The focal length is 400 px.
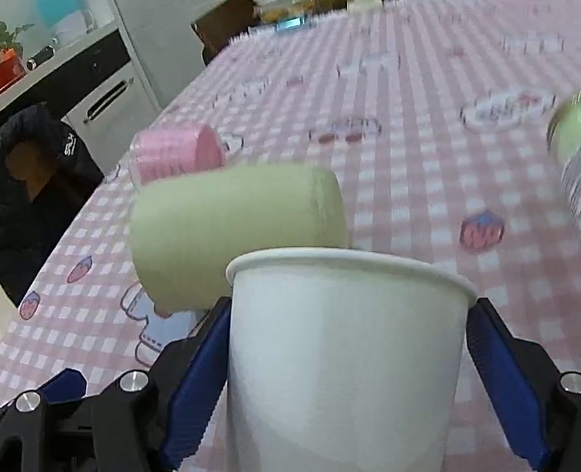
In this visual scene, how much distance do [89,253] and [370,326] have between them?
1.082 ft

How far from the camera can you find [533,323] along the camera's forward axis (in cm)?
15.9

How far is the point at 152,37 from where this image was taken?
1.324 meters

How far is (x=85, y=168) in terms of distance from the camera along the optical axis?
944mm

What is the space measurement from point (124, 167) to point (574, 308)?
1.513 feet

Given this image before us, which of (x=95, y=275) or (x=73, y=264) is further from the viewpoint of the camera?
(x=73, y=264)

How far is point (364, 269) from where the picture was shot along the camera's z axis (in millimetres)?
82

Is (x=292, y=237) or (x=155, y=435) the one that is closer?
(x=155, y=435)

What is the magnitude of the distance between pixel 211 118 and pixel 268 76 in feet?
0.378

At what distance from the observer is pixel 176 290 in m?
0.198

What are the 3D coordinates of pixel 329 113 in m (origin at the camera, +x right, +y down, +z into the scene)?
(0.037, -0.120, 0.377)

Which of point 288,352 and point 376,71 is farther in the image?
point 376,71

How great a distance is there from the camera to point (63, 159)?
89.5 cm

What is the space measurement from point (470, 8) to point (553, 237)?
51.9 centimetres

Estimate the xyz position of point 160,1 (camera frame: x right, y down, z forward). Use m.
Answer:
(-0.507, -0.829, 1.218)

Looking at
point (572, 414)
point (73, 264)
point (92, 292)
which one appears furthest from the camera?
point (73, 264)

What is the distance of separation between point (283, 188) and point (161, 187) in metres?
0.068

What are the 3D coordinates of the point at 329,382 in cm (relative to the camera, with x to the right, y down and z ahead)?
(0.7, 3.1, 8.0)

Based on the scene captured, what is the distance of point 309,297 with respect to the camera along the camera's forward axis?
8.4 cm

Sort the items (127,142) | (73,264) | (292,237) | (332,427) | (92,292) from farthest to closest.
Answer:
(127,142) > (73,264) > (92,292) > (292,237) > (332,427)

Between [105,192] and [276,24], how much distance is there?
540 millimetres

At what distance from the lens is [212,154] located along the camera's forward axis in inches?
13.10

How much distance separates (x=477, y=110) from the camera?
300mm
